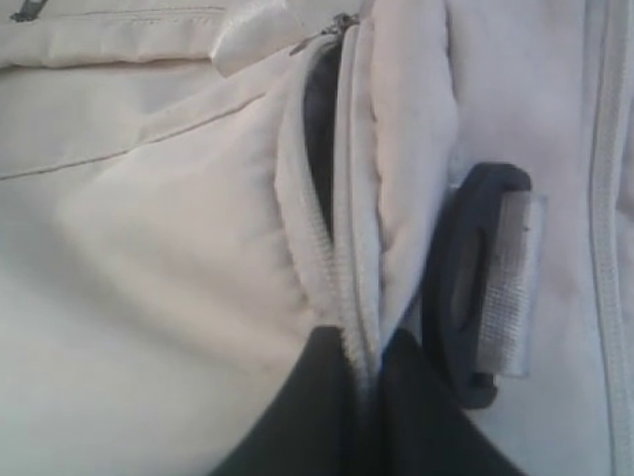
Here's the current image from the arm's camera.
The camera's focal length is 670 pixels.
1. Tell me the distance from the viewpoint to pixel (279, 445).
Approx. 3.3 inches
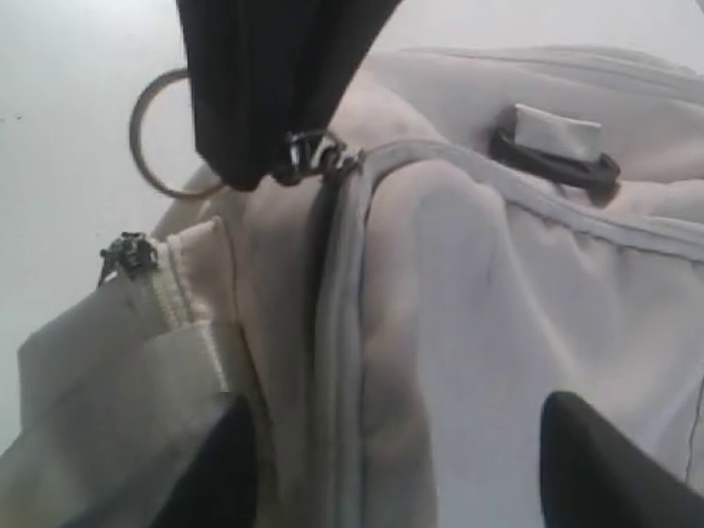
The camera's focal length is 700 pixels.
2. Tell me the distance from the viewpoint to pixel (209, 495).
Approx. 3.6 inches
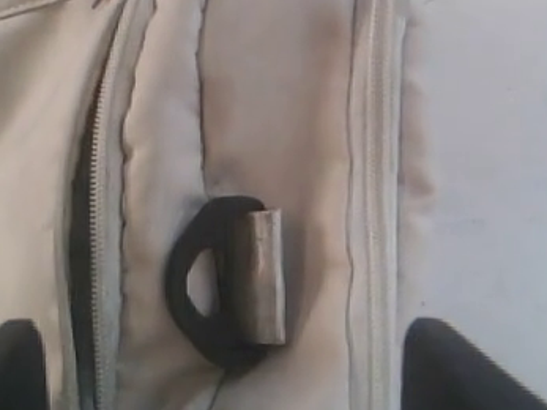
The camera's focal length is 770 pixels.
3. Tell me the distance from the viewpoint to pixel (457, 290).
Approx. 15.1 inches
